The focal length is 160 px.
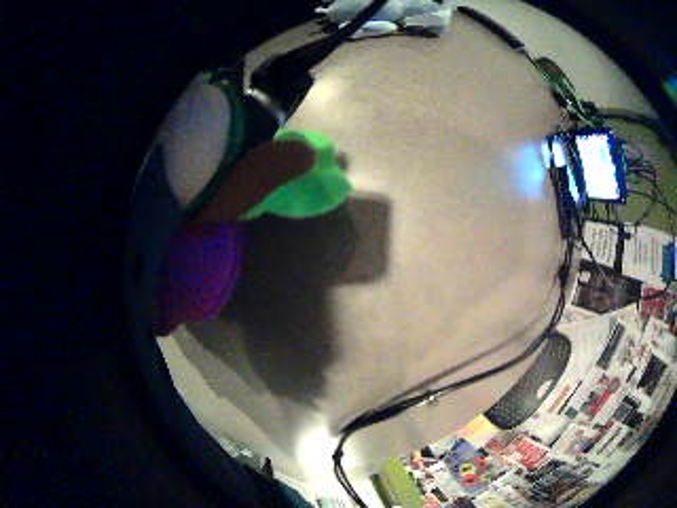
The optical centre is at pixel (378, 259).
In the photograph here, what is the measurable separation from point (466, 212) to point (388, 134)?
0.058 m

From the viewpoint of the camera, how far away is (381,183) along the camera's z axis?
0.068 metres

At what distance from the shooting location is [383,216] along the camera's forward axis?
68 mm

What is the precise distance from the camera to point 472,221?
75mm

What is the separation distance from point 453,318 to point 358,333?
4.6cm

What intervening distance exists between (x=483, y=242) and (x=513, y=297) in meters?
0.044

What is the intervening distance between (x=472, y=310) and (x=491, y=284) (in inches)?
0.73

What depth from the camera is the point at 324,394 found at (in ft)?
0.190

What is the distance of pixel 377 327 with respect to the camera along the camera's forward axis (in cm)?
6.2

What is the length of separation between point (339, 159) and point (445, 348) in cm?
10.5

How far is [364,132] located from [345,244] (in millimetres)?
59

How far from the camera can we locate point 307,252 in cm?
6.4

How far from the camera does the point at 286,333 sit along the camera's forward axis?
6.0 cm

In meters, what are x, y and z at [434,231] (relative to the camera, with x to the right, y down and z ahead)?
(0.026, -0.013, 0.072)

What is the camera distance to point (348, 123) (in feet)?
0.216

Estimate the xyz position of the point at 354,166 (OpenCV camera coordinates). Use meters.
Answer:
(-0.011, -0.043, 0.066)

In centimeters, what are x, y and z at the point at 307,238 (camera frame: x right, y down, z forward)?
(-3.0, -0.9, 6.4)

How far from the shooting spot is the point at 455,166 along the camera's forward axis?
76mm
